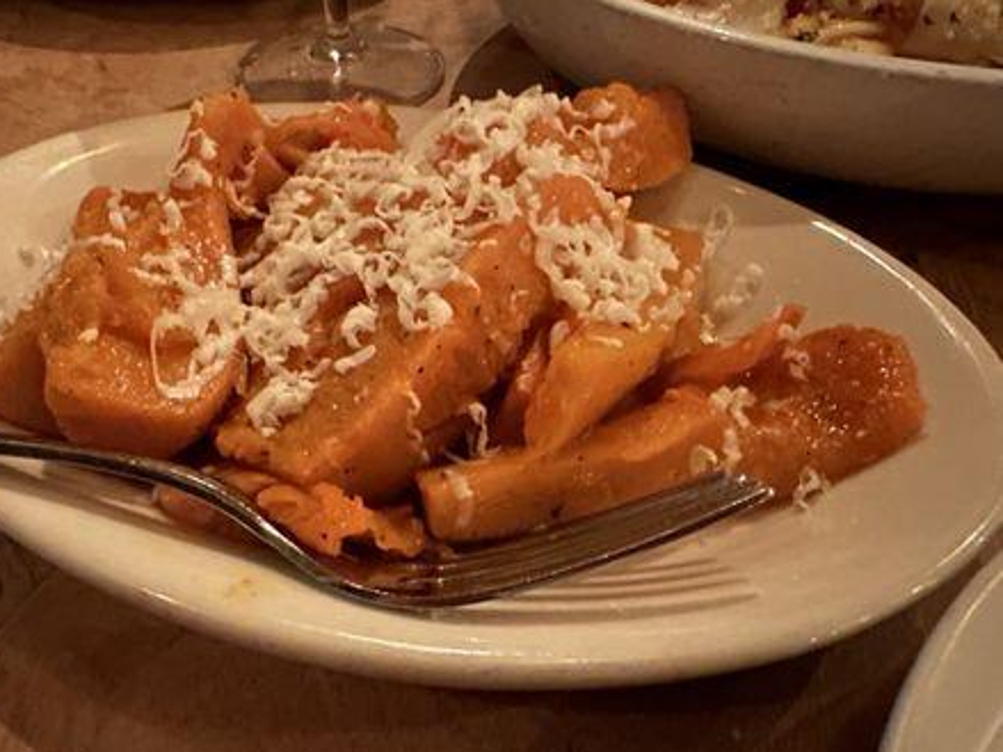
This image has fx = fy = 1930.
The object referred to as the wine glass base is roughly 0.07 m long.
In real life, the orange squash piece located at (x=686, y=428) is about 0.11 m long.
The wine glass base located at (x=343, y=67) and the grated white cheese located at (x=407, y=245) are 0.23 m apart.
